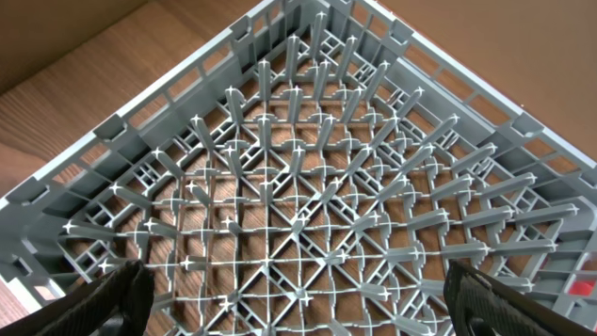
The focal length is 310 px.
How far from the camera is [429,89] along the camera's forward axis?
42.1cm

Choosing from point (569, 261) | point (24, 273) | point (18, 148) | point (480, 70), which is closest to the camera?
point (24, 273)

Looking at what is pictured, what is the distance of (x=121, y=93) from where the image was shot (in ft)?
1.495

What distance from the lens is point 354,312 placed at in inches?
14.34

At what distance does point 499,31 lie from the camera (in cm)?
52.5

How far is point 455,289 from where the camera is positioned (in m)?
0.089

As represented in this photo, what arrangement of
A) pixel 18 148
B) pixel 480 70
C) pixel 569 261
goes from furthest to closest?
pixel 480 70 > pixel 18 148 > pixel 569 261

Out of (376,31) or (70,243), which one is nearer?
(70,243)

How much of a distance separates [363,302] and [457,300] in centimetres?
30.5

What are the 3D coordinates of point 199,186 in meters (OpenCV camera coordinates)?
(-0.130, 0.025, 0.401)

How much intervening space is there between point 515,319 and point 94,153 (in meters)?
0.414

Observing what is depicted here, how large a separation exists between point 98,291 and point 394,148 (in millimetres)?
407

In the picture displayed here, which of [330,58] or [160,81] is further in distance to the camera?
[330,58]

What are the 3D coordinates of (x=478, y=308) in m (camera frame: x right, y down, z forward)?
(0.046, 0.036, 0.078)

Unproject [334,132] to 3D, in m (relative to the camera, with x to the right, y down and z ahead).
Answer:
(0.052, -0.052, 0.442)

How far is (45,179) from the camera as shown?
30.1 cm

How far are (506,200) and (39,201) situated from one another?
1.854 ft

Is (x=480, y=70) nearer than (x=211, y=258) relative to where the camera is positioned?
No

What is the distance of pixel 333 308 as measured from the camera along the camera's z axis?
361 mm

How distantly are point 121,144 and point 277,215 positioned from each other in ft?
0.663

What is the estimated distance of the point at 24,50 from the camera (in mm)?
425

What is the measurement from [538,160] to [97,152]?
1.768 ft

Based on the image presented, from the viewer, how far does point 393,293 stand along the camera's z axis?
1.207ft
